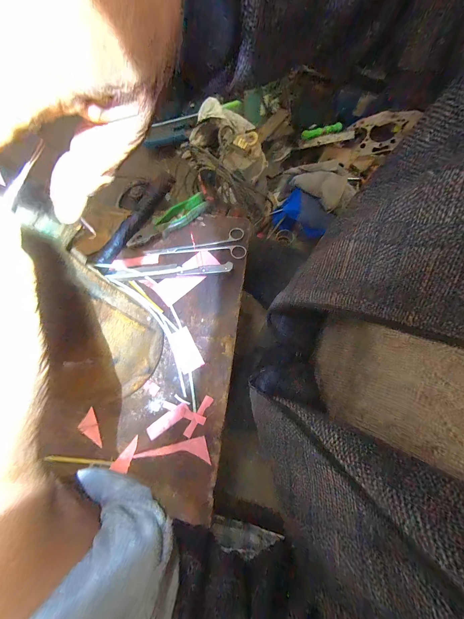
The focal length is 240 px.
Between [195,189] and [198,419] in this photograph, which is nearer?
[198,419]

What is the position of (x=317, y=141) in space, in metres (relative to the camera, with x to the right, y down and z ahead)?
(0.383, -0.753, 1.081)

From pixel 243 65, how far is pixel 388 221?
13.7cm

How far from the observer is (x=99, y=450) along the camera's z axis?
408 millimetres

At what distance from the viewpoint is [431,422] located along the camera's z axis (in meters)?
0.163

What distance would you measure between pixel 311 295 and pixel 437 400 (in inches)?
4.32

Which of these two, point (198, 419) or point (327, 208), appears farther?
point (327, 208)

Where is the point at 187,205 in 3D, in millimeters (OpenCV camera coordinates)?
(-97, -230, 533)

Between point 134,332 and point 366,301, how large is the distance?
0.322m

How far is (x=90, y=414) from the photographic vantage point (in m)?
0.431

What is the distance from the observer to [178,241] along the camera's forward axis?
1.685 ft

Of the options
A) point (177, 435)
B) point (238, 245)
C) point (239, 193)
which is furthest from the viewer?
point (239, 193)

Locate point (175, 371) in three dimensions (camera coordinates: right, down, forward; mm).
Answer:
(-104, 113, 443)

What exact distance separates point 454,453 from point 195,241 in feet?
1.596

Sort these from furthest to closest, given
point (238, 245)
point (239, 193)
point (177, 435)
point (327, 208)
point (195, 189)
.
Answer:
point (195, 189) > point (239, 193) > point (327, 208) > point (238, 245) > point (177, 435)

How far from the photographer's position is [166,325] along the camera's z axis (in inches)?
17.92

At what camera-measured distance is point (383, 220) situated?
6.14 inches

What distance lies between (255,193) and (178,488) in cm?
96.8

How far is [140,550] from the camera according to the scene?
0.408 feet

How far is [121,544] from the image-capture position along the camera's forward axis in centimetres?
12.3

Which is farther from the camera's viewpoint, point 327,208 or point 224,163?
point 224,163

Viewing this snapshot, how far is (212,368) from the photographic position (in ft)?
1.443

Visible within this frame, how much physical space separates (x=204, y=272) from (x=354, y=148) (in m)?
1.103
